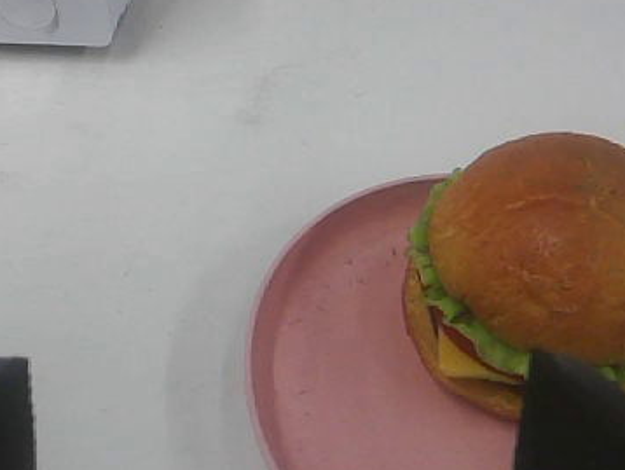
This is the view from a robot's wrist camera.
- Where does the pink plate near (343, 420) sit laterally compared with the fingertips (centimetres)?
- Right 3.4 cm.
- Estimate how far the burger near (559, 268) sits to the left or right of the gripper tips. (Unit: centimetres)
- Right 10.8 cm.
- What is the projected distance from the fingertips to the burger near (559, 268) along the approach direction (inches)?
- Approximately 7.3 in.
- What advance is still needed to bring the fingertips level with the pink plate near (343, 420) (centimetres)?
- Approximately 21.7 cm.
